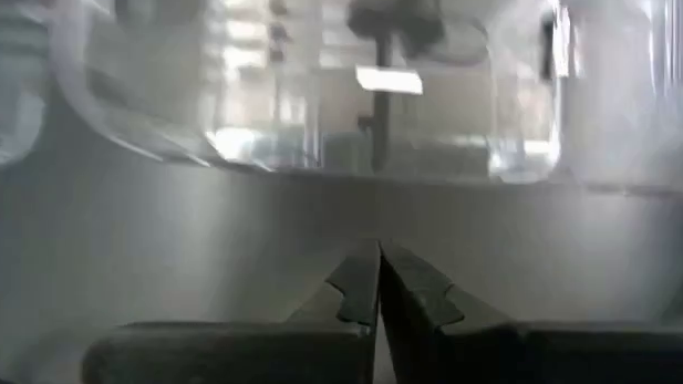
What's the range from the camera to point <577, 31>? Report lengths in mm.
about 271 mm
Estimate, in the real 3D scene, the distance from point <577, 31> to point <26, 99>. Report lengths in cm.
about 37.0 cm
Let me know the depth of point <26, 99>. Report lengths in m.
about 0.198 m
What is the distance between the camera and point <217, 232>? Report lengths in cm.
about 21.5 cm
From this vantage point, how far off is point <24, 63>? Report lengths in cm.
about 19.9 cm
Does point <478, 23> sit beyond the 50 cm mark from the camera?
no
